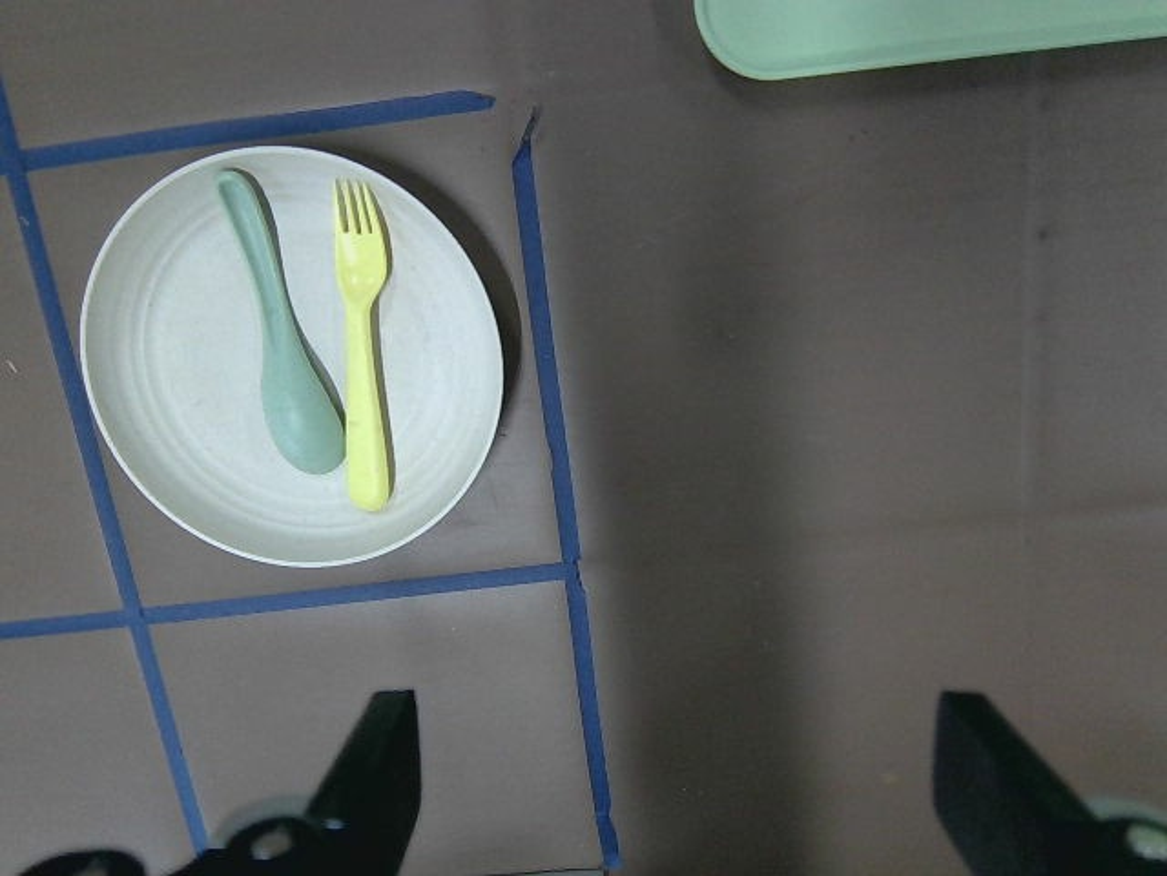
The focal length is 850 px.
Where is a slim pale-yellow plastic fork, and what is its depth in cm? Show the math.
Pixel: (361, 238)
Endpoints: (361, 182), (369, 509)
Span in the image = √((369 − 361)² + (509 − 182)²) = 327 px
Actual span ≈ 15.7 cm
Depth = focal length × actual span / span in the image = 850 × 15.7 / 327 = 40.8 cm
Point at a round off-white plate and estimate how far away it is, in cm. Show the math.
Pixel: (172, 311)
Endpoints: (82, 357), (500, 357)
Span in the image = 500 − 82 = 418 px
Actual span ≈ 19.6 cm
Depth = focal length × actual span / span in the image = 850 × 19.6 / 418 = 39.9 cm
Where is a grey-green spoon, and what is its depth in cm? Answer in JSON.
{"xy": [301, 415], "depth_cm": 41.9}
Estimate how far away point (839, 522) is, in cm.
43.8
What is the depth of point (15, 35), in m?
0.38
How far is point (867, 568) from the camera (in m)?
0.45
